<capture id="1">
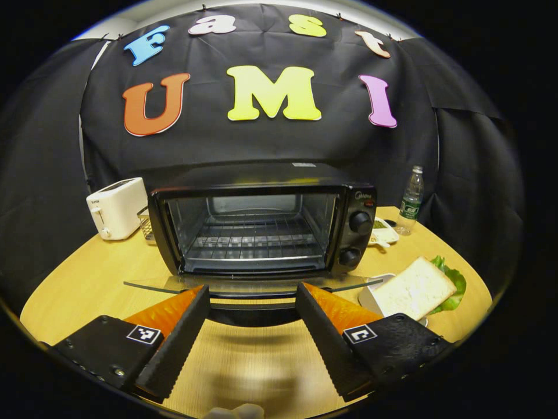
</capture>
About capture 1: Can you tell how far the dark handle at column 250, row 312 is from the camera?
5.1 in.
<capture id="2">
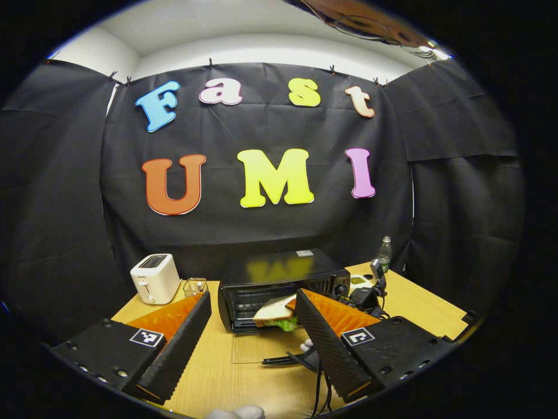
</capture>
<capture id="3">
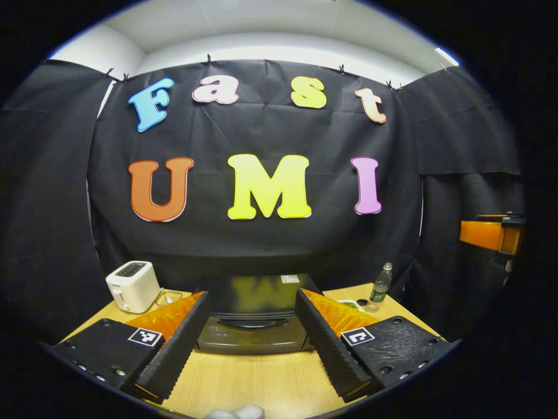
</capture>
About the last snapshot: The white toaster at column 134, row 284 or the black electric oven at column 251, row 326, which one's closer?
The black electric oven.
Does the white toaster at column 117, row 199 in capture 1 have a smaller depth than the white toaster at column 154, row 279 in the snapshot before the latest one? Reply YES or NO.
YES.
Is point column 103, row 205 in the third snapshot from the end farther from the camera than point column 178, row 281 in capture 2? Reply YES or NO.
NO.
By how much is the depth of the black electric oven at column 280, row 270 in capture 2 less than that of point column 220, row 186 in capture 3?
8.9 in.
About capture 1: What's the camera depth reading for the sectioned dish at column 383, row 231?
17.1 in.
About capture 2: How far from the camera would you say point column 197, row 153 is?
28.8 in.
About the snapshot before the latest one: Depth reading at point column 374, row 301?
11.1 in.
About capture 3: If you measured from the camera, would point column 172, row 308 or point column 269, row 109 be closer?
Point column 172, row 308.
